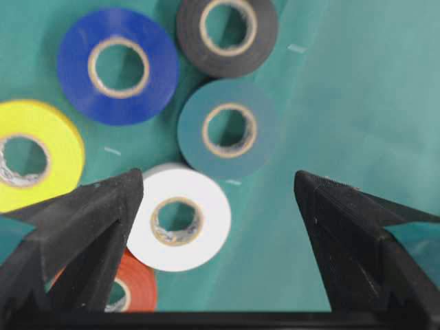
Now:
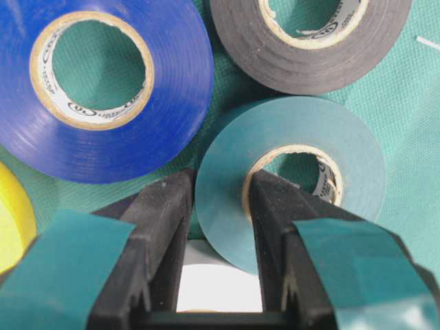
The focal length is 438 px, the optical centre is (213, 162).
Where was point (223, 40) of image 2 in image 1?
[184, 50]
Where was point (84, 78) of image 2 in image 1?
[112, 72]
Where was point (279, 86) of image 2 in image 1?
[217, 74]
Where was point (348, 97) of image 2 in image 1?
[256, 78]
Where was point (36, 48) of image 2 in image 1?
[91, 55]
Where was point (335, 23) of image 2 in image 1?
[243, 40]
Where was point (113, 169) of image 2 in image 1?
[129, 118]
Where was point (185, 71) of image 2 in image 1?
[165, 65]
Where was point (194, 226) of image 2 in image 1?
[173, 156]
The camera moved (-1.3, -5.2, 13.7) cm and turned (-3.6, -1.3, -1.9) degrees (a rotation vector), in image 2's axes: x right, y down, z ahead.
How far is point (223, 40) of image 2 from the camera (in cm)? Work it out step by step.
Match in image 1: (184, 50)
Lens distortion: small
Without the rotation = (184, 50) rotated by (3.6, 1.3, 1.9) degrees = (198, 20)
Parallax in x = 198 - 223 = -25 px
Pixels from centre = 198 - 213 = -15 px
Depth = (focal length × move right - pixels from centre × move ahead) / parallax = (438 × (-1.3) - (-15) × 13.7) / (-25) = (-569.4 - (-205.5)) / (-25) = -363.9 / (-25) = 14.6 cm
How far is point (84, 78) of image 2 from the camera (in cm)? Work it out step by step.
Match in image 1: (112, 72)
Lens distortion: small
Without the rotation = (112, 72) rotated by (3.6, 1.3, 1.9) degrees = (124, 40)
Parallax in x = 124 - 84 = 40 px
Pixels from centre = 124 - 213 = -89 px
Depth = (focal length × move right - pixels from centre × move ahead) / parallax = (438 × (-1.3) - (-89) × 13.7) / 40 = (-569.4 - (-1219.3)) / 40 = 649.9 / 40 = 16.2 cm
